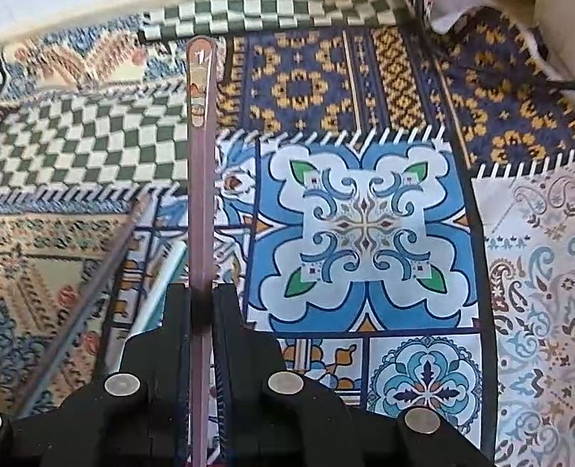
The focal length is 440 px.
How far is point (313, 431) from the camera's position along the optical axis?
0.234ft

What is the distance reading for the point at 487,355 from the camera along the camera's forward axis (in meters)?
0.21

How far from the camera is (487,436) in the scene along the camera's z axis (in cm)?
19.4

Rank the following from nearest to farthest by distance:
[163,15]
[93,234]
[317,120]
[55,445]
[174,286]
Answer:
[55,445] → [174,286] → [93,234] → [317,120] → [163,15]

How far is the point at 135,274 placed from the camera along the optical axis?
0.26 metres

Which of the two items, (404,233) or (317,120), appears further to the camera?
(317,120)

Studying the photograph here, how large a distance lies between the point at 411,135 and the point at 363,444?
0.25m

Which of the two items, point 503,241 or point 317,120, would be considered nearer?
point 503,241

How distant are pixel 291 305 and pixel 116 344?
0.342 ft

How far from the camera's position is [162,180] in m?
0.29

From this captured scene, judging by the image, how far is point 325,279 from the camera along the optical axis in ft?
0.80

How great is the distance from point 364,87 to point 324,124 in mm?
46

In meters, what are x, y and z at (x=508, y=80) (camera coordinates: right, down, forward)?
(0.167, -0.104, 0.280)

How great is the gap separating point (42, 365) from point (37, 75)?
0.963 ft

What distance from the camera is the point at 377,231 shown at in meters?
0.26

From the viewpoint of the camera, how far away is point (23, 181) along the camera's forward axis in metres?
0.31

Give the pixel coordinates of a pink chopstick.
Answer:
(197, 183)

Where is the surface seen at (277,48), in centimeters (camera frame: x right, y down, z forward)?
(-0.4, -15.2, 34.1)
